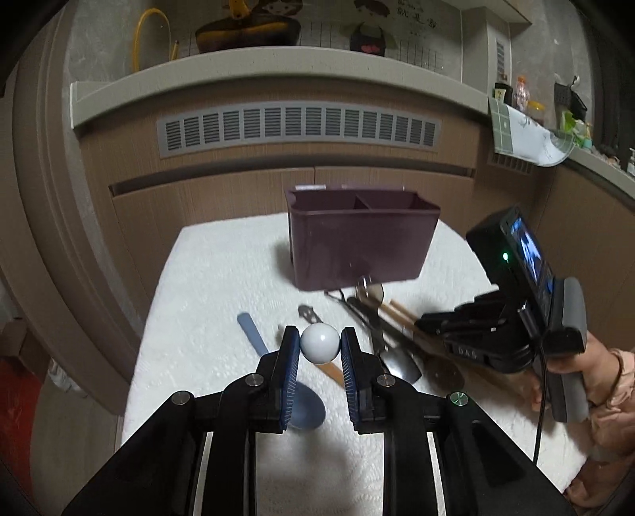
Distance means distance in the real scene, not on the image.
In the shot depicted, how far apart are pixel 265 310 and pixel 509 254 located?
0.244 m

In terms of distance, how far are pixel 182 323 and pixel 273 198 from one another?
1.020 ft

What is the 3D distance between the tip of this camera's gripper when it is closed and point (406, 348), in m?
0.142

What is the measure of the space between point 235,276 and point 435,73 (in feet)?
1.793

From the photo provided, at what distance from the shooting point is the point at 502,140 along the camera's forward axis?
0.421m

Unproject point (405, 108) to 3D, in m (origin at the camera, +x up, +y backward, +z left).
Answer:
(0.333, -0.407, -0.183)

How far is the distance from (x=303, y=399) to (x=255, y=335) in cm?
9.0

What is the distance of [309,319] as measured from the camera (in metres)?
0.265

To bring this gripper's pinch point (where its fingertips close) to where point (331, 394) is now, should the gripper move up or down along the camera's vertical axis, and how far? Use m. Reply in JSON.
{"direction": "down", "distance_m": 0.076}

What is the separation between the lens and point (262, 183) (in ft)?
1.476

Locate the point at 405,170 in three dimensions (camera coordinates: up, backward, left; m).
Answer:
(0.219, -0.496, -0.197)

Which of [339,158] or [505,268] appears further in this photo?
[339,158]

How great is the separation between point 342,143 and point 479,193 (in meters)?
0.438

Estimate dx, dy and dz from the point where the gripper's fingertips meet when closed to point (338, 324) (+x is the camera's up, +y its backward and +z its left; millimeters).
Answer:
(-27, -129, -23)

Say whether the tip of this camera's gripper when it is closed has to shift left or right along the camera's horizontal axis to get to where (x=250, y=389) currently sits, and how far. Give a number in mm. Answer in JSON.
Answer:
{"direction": "left", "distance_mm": 20}

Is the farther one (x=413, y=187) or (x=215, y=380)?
(x=413, y=187)

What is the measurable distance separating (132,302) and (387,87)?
802 mm

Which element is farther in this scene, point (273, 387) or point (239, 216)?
point (239, 216)

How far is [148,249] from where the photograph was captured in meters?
0.457

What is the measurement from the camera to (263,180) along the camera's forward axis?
0.446 m

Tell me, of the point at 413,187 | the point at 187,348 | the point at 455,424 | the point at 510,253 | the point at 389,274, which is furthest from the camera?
the point at 413,187

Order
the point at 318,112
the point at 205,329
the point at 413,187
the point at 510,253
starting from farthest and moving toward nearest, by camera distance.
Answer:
1. the point at 413,187
2. the point at 318,112
3. the point at 205,329
4. the point at 510,253

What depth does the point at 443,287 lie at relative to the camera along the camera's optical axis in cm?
31.5

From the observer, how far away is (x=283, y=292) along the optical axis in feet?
0.984

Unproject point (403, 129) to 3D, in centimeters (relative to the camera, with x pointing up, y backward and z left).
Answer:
(29.2, -43.5, -18.1)

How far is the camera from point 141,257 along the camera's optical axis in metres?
0.462

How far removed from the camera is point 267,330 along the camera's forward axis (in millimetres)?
250
